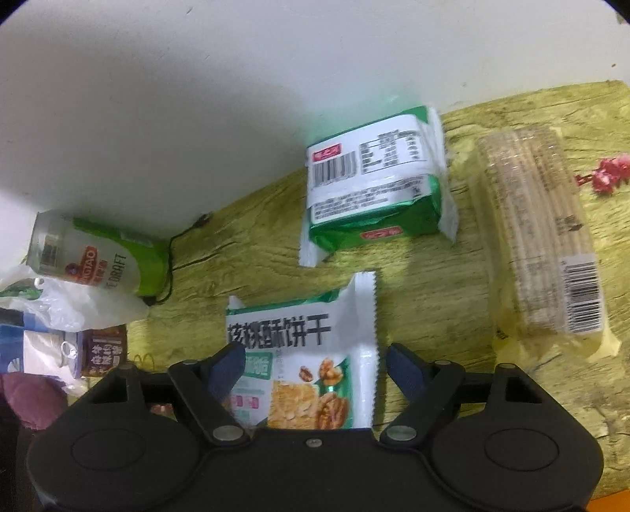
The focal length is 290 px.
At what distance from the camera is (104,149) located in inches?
6.08

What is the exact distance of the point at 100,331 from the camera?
310 millimetres

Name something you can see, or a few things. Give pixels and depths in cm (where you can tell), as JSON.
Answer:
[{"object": "clear cracker pack", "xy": [540, 244]}, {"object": "yellow-green wood-grain table", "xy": [256, 221], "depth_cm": 23.6}, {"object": "white-and-green walnut biscuit packet", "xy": [303, 355], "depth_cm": 15.6}, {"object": "barcode", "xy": [334, 169], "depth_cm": 16.1}, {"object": "tipped can", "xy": [91, 256], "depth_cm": 21.6}]

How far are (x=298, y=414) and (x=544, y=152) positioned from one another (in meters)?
0.177

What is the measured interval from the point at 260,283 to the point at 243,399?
0.288 feet

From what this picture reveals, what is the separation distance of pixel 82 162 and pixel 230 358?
7.54 inches

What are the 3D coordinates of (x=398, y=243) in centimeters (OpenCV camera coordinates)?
(4.8, -2.0, 16.9)

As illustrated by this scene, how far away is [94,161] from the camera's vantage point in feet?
0.532

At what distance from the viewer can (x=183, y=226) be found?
0.941ft

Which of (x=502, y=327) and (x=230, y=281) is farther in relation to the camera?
(x=230, y=281)

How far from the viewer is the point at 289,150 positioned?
19.8cm

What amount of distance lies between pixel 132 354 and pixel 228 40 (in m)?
0.374

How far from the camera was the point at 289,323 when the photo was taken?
0.162m

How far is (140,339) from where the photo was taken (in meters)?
0.321

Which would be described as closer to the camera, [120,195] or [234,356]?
[234,356]

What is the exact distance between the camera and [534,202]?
9.0 centimetres

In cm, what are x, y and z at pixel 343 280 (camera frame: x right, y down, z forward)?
(1.7, 0.2, 18.4)

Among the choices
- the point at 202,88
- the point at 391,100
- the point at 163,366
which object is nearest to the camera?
the point at 202,88
